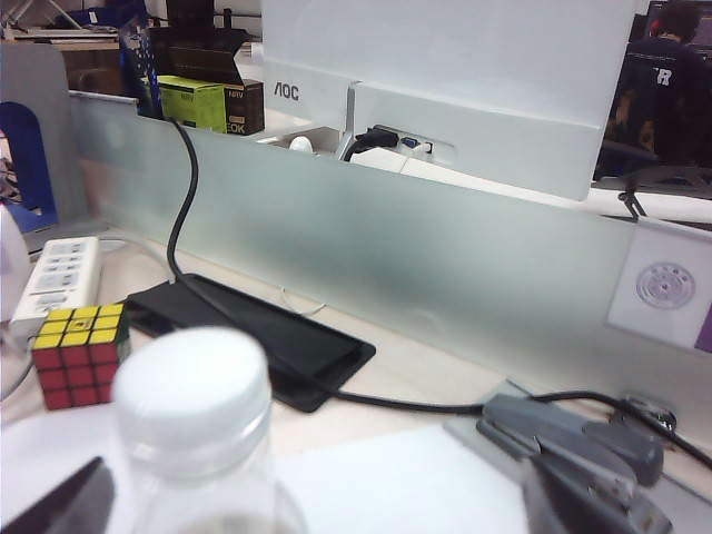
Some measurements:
**Question:** If someone named the wrong side of the whitish rounded cap at pixel x=191, y=392 for the coloured cube at pixel x=80, y=347 from the camera's view, which side would the error say: right or left?
**Answer:** right

**Question:** To push the whitish rounded cap at pixel x=191, y=392 aside, should the gripper travel along the right or left part of the frame?
**Answer:** left

**Question:** To drag the coloured cube at pixel x=80, y=347 toward the middle of the image, which side of it do you hold, left or right?
**Answer:** right

